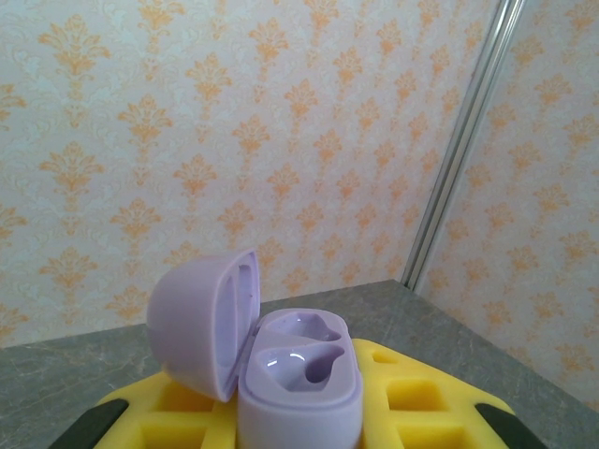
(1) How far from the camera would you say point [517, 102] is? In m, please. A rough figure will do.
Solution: approx. 0.70 metres
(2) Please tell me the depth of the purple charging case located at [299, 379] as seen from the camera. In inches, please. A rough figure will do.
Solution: approx. 3 inches
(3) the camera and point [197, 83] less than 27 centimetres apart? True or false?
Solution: false
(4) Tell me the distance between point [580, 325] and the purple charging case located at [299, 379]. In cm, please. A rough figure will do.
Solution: approx. 76 centimetres
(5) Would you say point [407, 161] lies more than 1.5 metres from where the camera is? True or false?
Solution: false
